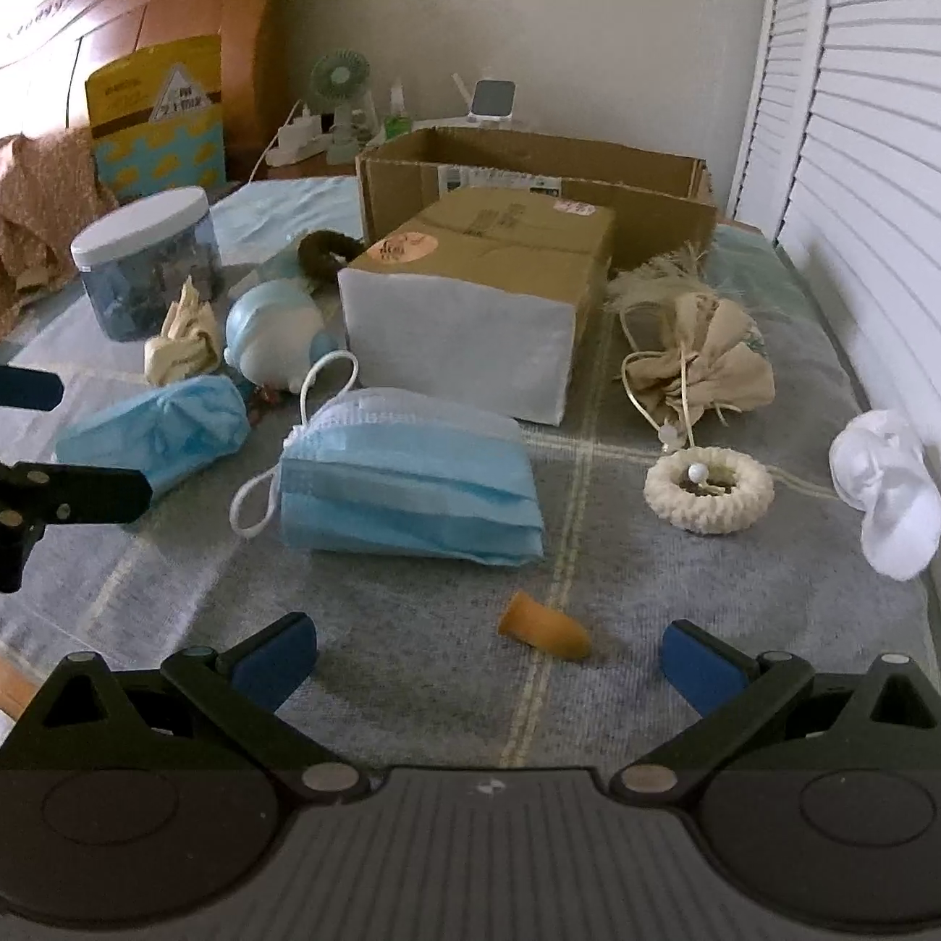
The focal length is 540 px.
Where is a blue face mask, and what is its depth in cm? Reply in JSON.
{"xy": [391, 472], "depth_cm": 15.4}
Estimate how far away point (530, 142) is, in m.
0.362
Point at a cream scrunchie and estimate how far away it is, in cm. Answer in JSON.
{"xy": [712, 514], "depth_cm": 17.0}
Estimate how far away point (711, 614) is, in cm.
15.9
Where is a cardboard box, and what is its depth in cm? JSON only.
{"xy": [660, 197], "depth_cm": 25.6}
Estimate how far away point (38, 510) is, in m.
0.109
